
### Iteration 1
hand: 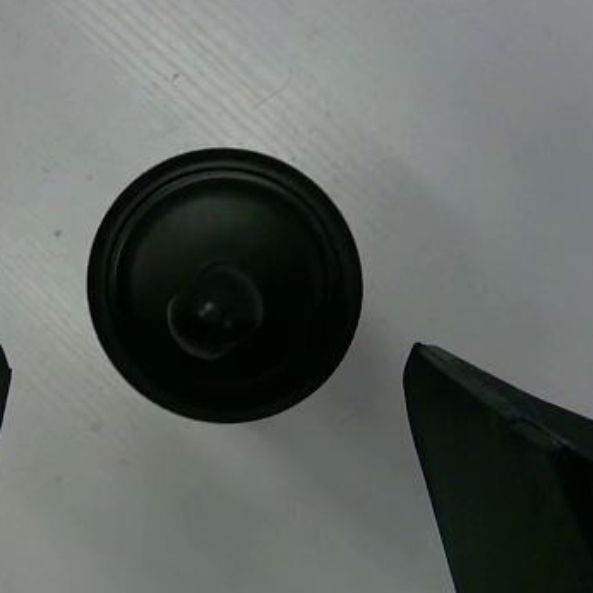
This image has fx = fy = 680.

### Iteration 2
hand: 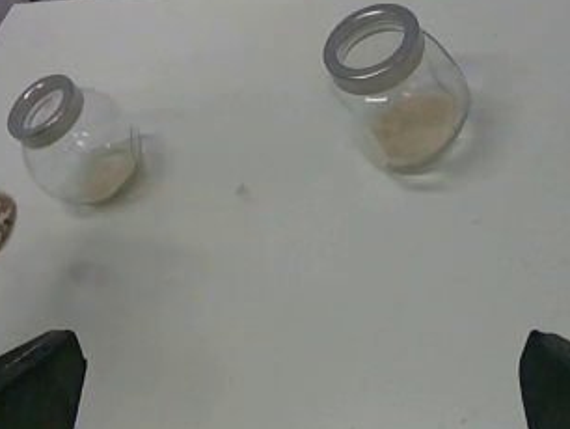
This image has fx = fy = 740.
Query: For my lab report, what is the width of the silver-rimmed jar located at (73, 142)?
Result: 0.117 meters
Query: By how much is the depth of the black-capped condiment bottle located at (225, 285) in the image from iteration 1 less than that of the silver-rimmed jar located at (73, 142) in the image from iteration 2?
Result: 0.505 meters
